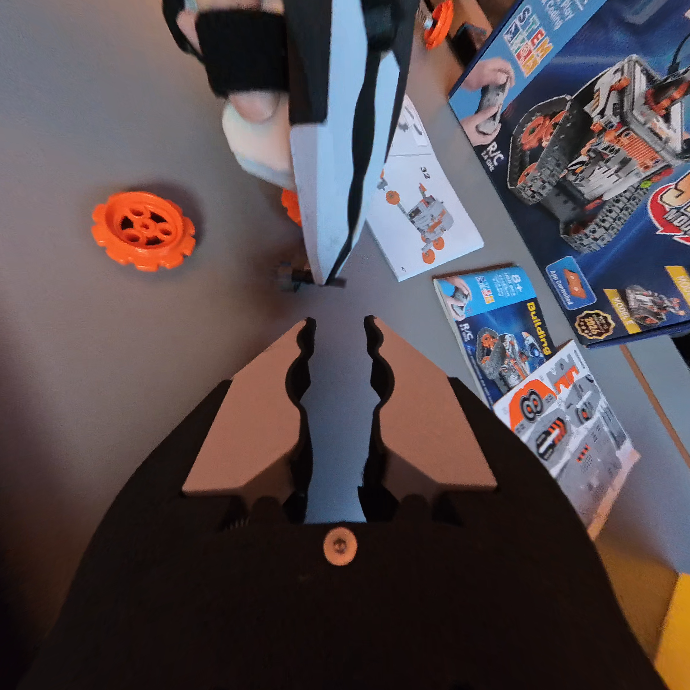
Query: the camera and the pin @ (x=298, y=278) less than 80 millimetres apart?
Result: no
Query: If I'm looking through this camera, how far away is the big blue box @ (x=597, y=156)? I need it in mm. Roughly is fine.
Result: 249 millimetres
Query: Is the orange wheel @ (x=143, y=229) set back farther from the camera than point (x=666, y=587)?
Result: no
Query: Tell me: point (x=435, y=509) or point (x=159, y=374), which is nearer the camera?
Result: point (x=435, y=509)
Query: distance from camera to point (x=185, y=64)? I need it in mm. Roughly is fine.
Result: 182 millimetres
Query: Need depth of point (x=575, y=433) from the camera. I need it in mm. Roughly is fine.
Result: 255 millimetres
